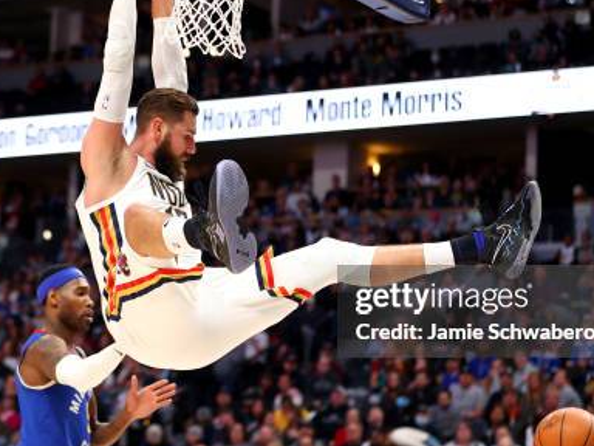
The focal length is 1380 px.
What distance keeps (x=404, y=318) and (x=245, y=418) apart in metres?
2.62

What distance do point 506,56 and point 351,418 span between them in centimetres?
835

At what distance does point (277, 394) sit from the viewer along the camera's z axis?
659 inches

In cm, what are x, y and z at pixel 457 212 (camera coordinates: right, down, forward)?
(235, -15, 2041)

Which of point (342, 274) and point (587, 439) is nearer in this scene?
point (342, 274)

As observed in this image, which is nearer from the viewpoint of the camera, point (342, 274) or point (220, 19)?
point (342, 274)

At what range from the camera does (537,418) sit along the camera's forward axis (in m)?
13.5

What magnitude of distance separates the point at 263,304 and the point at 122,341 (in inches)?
28.1

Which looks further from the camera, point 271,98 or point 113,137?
point 271,98

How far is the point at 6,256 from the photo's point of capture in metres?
23.3

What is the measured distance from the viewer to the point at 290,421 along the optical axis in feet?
51.3

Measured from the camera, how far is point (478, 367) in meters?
15.4

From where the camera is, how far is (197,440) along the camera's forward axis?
15.7m

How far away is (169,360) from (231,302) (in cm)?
42

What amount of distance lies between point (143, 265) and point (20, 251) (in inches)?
673

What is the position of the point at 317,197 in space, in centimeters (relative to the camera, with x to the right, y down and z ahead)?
(36, -44, 2394)

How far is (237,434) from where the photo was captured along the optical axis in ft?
50.2

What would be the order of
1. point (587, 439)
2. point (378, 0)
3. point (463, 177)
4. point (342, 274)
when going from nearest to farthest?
point (342, 274), point (378, 0), point (587, 439), point (463, 177)

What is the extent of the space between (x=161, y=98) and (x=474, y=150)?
19.5m

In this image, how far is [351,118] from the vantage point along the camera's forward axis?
17157 mm

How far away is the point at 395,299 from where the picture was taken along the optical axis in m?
15.0

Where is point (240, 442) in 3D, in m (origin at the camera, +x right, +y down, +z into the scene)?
(-0.62, 2.42, 15.30)

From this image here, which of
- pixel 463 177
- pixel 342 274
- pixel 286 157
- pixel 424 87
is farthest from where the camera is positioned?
pixel 286 157
